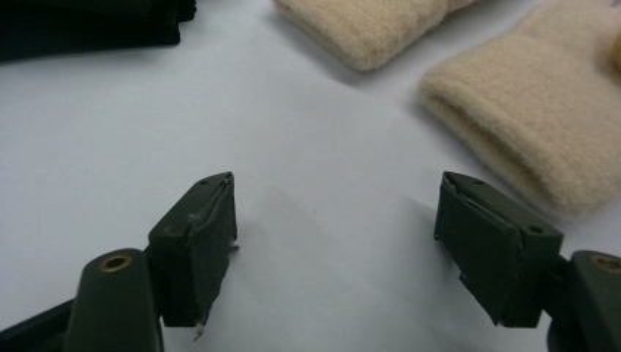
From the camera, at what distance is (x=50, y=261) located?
0.346 ft

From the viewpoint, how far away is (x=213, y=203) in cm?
7.7

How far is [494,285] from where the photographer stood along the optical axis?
69 mm

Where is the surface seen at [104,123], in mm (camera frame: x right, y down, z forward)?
(-86, -22, 133)

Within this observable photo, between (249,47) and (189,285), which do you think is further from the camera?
(249,47)

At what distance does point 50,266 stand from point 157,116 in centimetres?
6.6

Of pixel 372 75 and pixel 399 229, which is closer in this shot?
pixel 399 229

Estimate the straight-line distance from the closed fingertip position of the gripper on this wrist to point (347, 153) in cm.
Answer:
2.0

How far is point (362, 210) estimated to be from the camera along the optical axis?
113 millimetres

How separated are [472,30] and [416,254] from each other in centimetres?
12.2

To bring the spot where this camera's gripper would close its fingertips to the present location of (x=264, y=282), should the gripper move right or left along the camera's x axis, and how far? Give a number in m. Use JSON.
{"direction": "left", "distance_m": 0.023}

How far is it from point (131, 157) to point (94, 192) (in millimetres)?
18

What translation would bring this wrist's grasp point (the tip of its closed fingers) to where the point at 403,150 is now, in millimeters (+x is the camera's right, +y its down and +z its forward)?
(28, -16, 12)

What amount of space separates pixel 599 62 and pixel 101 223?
196 mm

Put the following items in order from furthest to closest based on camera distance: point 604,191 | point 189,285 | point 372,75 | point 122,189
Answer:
point 372,75 > point 122,189 > point 604,191 > point 189,285

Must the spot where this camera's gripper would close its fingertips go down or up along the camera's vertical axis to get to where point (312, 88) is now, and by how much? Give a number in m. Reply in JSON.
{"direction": "up", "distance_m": 0.045}

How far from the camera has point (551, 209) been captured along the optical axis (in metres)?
0.10

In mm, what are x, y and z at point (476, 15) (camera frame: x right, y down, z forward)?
(87, -84, 165)

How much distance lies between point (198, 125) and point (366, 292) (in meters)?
0.09

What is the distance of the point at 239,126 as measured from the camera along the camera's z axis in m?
0.13

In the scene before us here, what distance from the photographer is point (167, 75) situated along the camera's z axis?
0.15 m

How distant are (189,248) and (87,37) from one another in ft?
0.50

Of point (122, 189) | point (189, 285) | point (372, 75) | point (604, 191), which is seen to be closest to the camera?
point (189, 285)

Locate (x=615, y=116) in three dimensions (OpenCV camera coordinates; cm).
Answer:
(10.5, -2.0, 10.9)

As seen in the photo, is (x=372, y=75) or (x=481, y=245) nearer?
(x=481, y=245)

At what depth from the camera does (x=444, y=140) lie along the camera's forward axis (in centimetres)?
12.7

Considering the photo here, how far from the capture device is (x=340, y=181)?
0.12 meters
